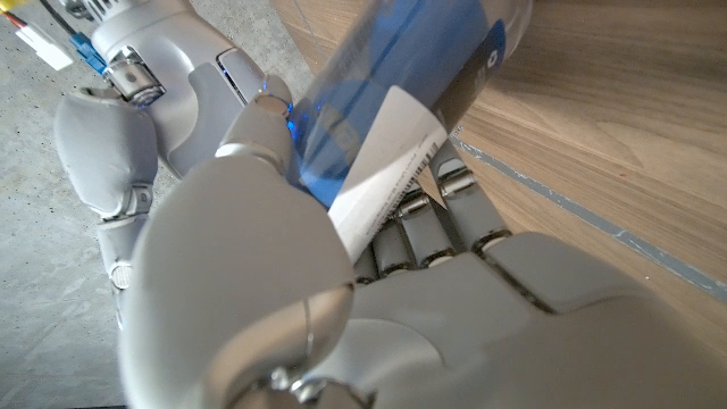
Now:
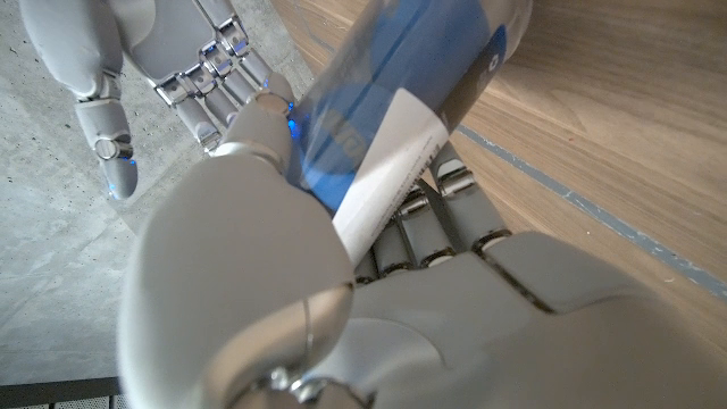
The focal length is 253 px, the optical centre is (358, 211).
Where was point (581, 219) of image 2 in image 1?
[636, 262]
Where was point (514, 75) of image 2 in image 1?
[549, 106]
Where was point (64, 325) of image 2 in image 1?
[87, 350]
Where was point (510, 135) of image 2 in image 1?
[545, 168]
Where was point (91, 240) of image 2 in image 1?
hidden
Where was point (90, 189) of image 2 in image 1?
hidden
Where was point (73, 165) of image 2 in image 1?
hidden
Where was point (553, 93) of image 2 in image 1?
[599, 125]
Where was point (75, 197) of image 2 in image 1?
hidden
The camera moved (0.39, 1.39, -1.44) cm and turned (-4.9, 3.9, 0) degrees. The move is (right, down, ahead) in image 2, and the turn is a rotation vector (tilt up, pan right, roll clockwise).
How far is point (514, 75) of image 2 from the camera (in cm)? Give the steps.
Match in image 1: (549, 106)
Lens distortion: small, but non-square pixels can throw off triangulation
Depth ≈ 21.2 cm
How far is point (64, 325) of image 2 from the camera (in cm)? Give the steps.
Match in image 1: (87, 350)
Lens distortion: small, but non-square pixels can throw off triangulation
Depth ≈ 89.9 cm
